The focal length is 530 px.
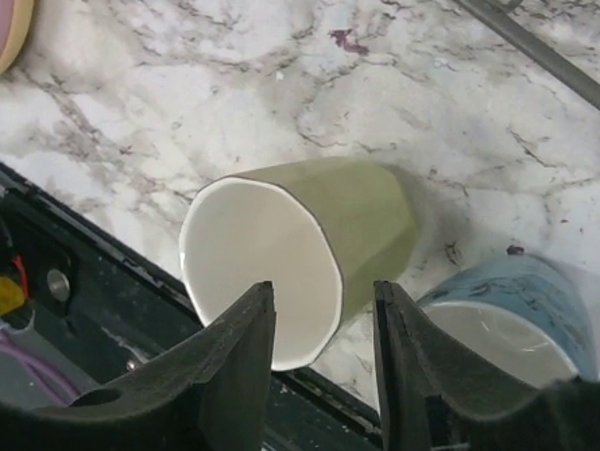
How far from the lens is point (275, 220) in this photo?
0.266 m

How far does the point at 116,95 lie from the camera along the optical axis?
1.333 ft

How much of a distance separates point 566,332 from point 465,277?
44 millimetres

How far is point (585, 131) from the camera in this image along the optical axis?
0.239m

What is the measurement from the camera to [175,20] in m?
0.359

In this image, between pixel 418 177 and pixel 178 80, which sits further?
pixel 178 80

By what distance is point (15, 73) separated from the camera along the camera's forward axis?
46.8 cm

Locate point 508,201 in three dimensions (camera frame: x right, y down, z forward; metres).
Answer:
(0.109, -0.012, 0.266)

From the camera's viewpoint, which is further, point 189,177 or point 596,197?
point 189,177

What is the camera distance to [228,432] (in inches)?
3.74

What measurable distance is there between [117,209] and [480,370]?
397 millimetres

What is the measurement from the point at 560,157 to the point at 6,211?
0.478m

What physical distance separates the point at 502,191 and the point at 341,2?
0.446ft

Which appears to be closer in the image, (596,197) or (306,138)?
(596,197)

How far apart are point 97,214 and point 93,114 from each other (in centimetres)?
8.2

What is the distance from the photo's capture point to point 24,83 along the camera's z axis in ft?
1.521

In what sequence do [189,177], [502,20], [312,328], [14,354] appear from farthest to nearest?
[14,354], [189,177], [502,20], [312,328]

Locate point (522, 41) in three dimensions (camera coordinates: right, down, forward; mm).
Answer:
(107, -88, 244)

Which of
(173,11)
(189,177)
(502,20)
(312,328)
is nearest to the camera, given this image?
(312,328)

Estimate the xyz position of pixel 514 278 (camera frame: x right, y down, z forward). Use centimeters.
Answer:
(8.4, 2.1, 20.1)

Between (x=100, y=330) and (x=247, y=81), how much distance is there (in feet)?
0.905

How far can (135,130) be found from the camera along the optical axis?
40.4 centimetres

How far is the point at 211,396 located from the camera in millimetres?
84
